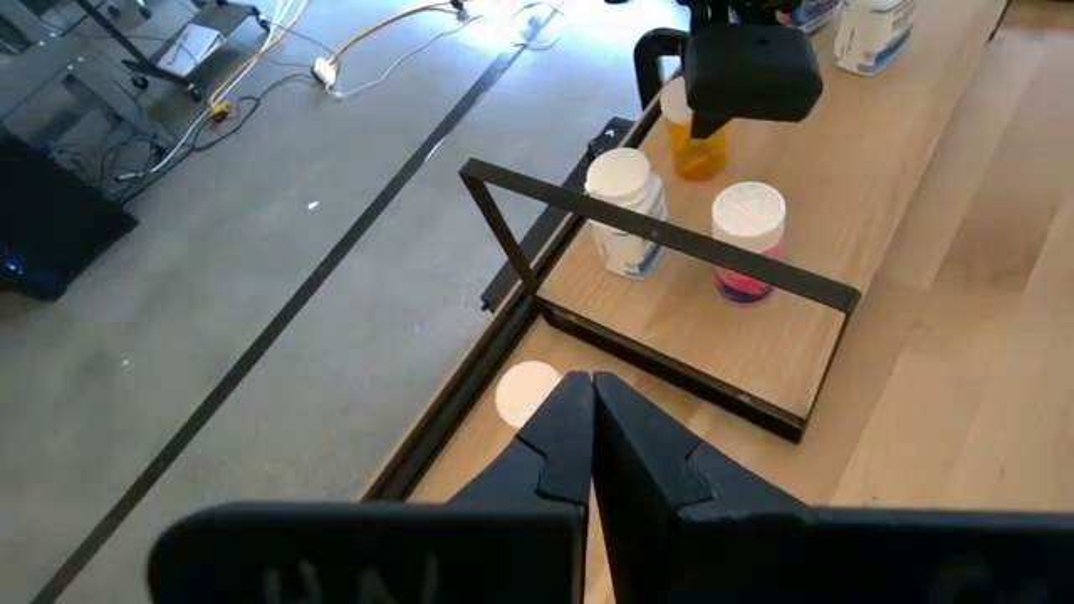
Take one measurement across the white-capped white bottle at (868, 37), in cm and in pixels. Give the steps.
Actual span ≈ 4.8 cm
Opposite edges: (838, 37), (908, 37)
Apparent span = 908 - 838 = 70 px
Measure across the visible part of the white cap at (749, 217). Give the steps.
Actual span ≈ 3.7 cm
Opposite edges: (712, 217), (784, 217)
Apparent span = 784 - 712 = 72 px
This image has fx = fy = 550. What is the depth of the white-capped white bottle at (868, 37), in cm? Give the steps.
Depth = focal length * actual span / apparent span = 550 * 4.8 / 70 = 37.7 cm
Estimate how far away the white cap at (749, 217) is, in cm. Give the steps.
Depth = focal length * actual span / apparent span = 550 * 3.7 / 72 = 28.3 cm
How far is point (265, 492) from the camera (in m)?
1.355
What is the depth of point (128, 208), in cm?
224.3
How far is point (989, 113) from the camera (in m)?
0.419
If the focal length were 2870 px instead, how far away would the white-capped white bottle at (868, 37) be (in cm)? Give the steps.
Depth = focal length * actual span / apparent span = 2870 * 4.8 / 70 = 196.8 cm
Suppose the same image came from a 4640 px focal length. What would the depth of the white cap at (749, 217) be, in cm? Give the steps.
Depth = focal length * actual span / apparent span = 4640 * 3.7 / 72 = 238.4 cm
